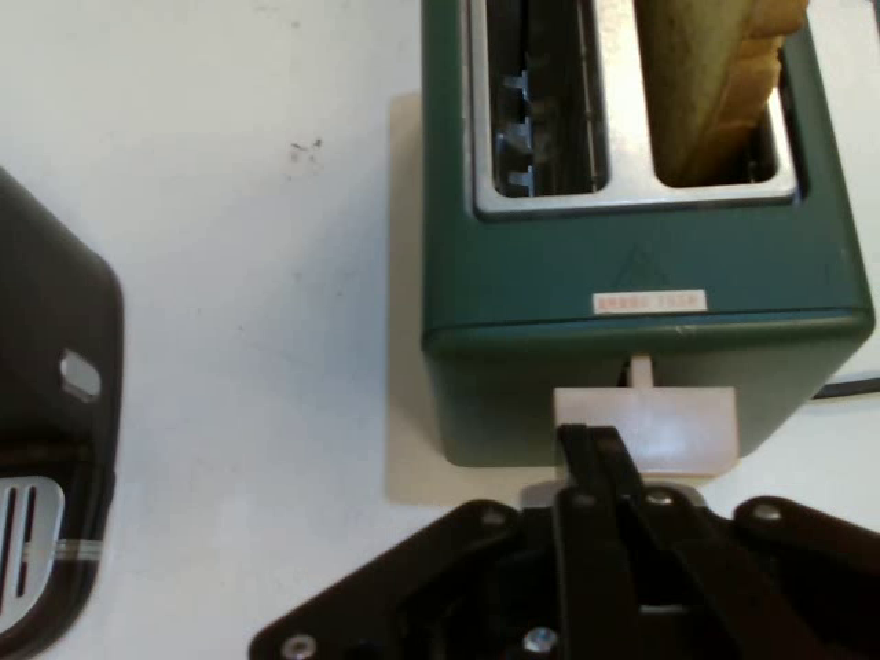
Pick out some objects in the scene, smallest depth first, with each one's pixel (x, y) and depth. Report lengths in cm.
- green toaster: [557, 255]; 24.0 cm
- bread slice: [711, 68]; 25.4 cm

